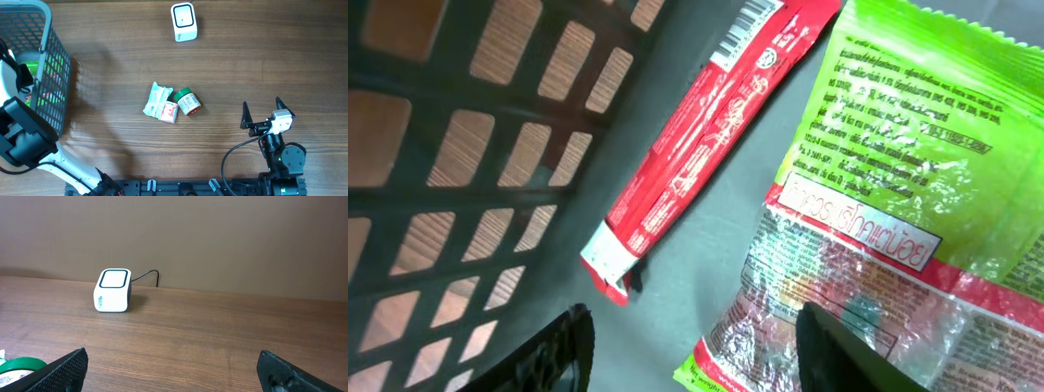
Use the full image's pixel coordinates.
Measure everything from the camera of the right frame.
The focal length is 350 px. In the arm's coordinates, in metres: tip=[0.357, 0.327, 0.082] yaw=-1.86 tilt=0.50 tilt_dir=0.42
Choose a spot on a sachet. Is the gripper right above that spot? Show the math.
Sachet: at (697, 143)
Where the gripper would land: (740, 264)
Gap right in the image ≈ -0.017 m
Gap up in the image ≈ 0.051 m
Image right, in the arm's axes = (cos(yaw), sin(yaw)) = (cos(-1.86), sin(-1.86)) = (-0.285, -0.958)
Image up, in the arm's axes = (-sin(yaw), cos(yaw)) = (0.958, -0.285)
Move = gap right × image right + gap up × image up = -0.017 × (-0.285, -0.958) + 0.051 × (0.958, -0.285) = (0.054, 0.002) m
Target = tip + move = (0.357, 0.327) + (0.054, 0.002) = (0.411, 0.329) m
Length of the move = √(0.054² + 0.002²) = 0.054 m
Lined up (within 0.02 m)? 0.054 ≥ 0.02, so no
